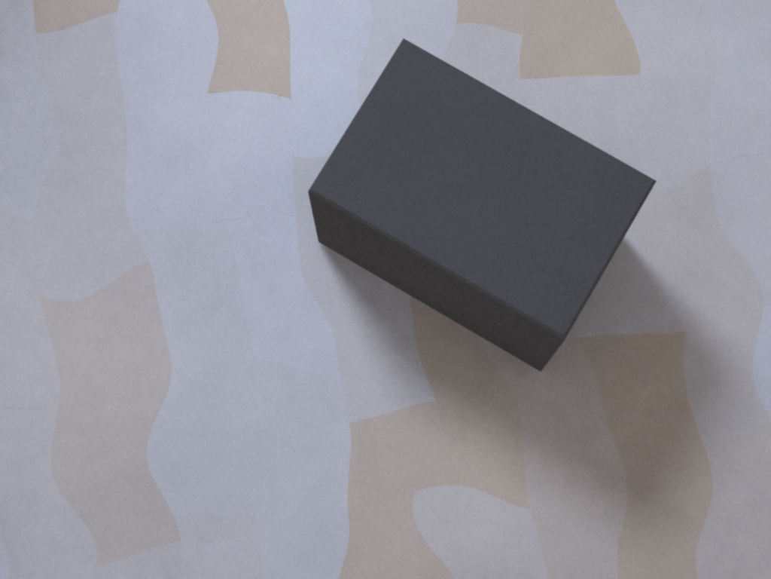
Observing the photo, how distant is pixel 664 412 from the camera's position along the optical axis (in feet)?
1.37

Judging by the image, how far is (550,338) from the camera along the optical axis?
0.37m

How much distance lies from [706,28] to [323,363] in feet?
0.50

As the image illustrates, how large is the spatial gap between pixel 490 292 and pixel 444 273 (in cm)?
1.3

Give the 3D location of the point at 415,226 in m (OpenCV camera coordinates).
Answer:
(0.007, -0.016, 0.367)

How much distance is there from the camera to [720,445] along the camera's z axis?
41.5cm

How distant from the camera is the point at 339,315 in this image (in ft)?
1.39

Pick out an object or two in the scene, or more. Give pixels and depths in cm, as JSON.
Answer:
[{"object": "box", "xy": [474, 204], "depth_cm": 36.8}]

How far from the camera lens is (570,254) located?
36.5 centimetres

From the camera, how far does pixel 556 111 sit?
43.4 cm

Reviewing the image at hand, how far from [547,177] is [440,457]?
0.303 feet

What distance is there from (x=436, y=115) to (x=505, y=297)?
5.0cm

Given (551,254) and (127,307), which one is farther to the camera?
(127,307)

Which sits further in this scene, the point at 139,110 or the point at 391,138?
the point at 139,110

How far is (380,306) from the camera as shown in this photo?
0.42 m

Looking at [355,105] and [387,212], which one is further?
[355,105]

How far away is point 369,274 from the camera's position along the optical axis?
1.393 ft

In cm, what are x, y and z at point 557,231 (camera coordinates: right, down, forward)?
(4.3, -1.4, 36.6)
